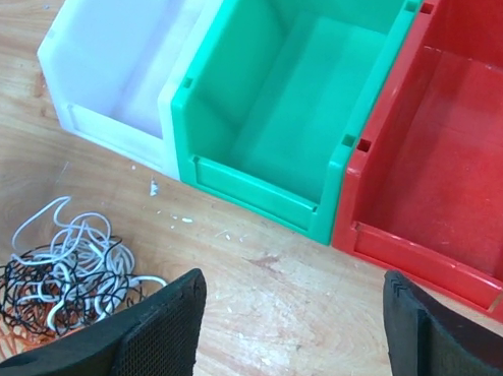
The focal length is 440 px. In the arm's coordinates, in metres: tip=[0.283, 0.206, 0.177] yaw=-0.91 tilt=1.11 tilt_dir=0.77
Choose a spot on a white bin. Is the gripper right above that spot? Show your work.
White bin: at (126, 34)
Spot straight below the gripper: (354, 304)
Gap right in the image: about -0.179 m
Gap up in the image: about 0.219 m
Image right, in the arm's axes = (cos(yaw), sin(yaw)) = (cos(-0.91), sin(-0.91)) = (0.614, -0.790)
Image up, in the arm's axes = (-sin(yaw), cos(yaw)) = (0.790, 0.614)
Move = gap right * image right + gap up * image up = -0.179 * (0.614, -0.790) + 0.219 * (0.790, 0.614) = (0.063, 0.276) m
Target = tip + move = (0.283, 0.206) + (0.063, 0.276) = (0.346, 0.482) m
Distance to move = sqrt(0.063^2 + 0.276^2) = 0.283 m
Lined up (within 0.02 m)? 0.283 >= 0.02, so no
